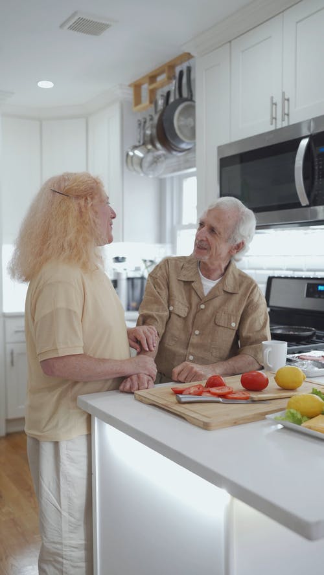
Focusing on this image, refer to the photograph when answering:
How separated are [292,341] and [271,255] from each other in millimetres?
872

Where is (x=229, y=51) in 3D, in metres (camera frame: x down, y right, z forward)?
(-1.29, 0.37, 2.95)

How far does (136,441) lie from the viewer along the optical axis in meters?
1.33

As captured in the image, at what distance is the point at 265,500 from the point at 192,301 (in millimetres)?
1184

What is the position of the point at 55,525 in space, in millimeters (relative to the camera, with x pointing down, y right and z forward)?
(670, -300, 1524)

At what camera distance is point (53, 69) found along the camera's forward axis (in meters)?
3.70

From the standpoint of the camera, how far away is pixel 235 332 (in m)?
1.95

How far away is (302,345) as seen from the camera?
2.43 meters

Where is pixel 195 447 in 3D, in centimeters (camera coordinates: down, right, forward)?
(32, 7, 109)

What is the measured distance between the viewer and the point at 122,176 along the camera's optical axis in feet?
13.7

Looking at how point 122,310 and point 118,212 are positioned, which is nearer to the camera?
point 122,310

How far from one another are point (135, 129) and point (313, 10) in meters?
1.98

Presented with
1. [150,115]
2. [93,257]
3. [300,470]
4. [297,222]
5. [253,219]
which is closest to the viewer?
[300,470]

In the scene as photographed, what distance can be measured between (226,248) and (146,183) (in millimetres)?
2419

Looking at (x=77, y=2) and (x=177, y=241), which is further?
(x=177, y=241)

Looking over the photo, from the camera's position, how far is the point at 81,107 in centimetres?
456

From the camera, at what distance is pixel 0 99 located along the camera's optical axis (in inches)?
161

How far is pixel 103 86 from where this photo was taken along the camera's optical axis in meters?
4.07

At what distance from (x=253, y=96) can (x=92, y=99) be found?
1.98 meters

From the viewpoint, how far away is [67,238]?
4.98 feet

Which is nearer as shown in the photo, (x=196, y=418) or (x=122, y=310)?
(x=196, y=418)

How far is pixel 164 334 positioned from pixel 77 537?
760 mm

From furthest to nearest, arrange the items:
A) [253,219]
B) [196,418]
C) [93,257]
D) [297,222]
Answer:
[297,222] → [253,219] → [93,257] → [196,418]
